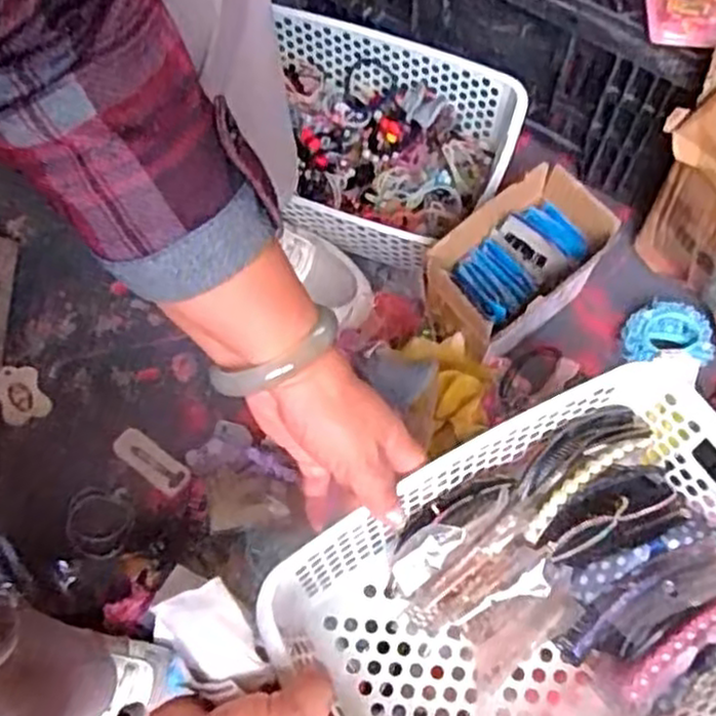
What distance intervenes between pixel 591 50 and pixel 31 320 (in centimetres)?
57.0

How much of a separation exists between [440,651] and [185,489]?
28.0 cm

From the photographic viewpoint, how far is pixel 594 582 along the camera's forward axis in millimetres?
479

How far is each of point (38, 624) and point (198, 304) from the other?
0.310 m

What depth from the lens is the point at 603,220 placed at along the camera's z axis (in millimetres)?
634

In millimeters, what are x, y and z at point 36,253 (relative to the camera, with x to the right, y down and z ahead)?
(-324, -105, 772)

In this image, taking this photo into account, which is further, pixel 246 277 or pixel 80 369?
pixel 80 369

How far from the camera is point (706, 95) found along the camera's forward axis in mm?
550

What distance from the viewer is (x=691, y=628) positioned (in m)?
0.457

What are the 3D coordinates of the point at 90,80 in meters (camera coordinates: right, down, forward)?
(-0.110, -0.114, 0.315)

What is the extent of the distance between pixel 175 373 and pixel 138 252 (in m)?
0.377

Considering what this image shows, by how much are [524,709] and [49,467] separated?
0.452 metres

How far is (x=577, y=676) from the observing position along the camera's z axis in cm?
49.8

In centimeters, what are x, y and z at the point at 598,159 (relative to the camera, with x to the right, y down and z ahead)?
(23.3, -19.2, 74.0)

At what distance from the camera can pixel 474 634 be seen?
507mm

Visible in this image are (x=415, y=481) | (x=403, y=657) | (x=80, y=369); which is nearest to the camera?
(x=415, y=481)

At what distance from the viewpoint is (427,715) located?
1.612ft

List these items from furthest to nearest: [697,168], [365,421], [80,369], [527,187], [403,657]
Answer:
[80,369] → [527,187] → [697,168] → [403,657] → [365,421]

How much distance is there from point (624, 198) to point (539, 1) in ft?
0.698

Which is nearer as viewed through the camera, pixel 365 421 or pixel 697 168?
pixel 365 421

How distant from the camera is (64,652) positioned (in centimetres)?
53.1

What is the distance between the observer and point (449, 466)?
46.5 cm
